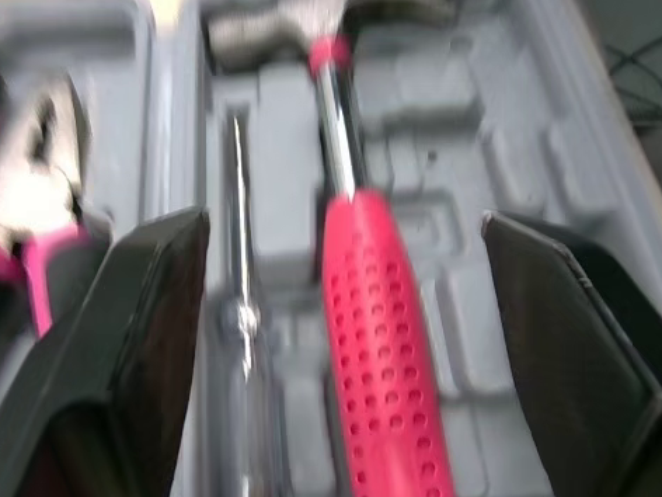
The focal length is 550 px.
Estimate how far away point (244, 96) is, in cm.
15.3
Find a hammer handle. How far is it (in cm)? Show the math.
Location: (380, 358)
Edges: (337, 390), (434, 375)
Span in pixels = sqrt((434 - 337)**2 + (390 - 375)**2) = 98 px
Actual span ~ 2.0 cm
Depth = focal length * actual span / span in pixels = 550 * 2.0 / 98 = 11.2 cm
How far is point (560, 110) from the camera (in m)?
0.149
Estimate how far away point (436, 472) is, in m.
0.104
